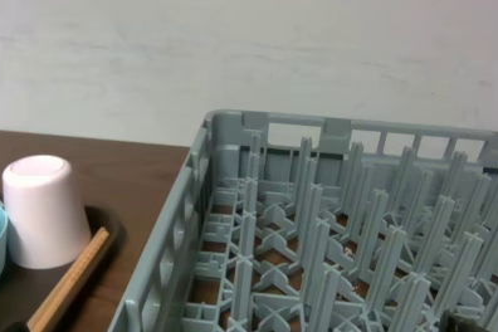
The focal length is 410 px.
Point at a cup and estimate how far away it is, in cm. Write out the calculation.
Position in the image: (44, 211)
Endpoints: (28, 156), (56, 267)
Span in pixels = sqrt((56 - 28)^2 + (267 - 156)^2) = 114 px
True span ≈ 10.0 cm
Depth = focal length * true span / span in pixels = 410 * 10.0 / 114 = 36.0 cm
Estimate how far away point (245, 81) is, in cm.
56.2
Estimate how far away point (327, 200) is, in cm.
46.9
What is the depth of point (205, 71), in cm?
56.2
